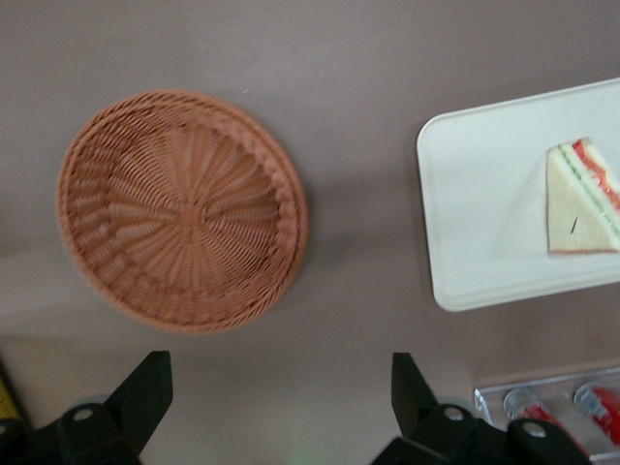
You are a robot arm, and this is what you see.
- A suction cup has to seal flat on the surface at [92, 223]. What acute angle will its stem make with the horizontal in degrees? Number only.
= 33
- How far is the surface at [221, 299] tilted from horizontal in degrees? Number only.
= 46
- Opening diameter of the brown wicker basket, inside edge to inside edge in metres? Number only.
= 0.274
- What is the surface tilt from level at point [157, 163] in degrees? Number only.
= 3
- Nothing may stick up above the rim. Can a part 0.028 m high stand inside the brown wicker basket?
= yes
